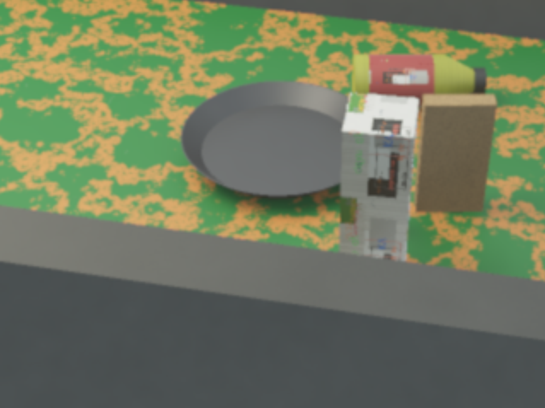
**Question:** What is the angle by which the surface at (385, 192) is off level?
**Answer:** 90°

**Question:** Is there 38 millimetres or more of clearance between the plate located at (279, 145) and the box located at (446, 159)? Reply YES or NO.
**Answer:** YES

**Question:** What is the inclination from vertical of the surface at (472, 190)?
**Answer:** 0°

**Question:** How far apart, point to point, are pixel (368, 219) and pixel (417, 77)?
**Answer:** 291 millimetres

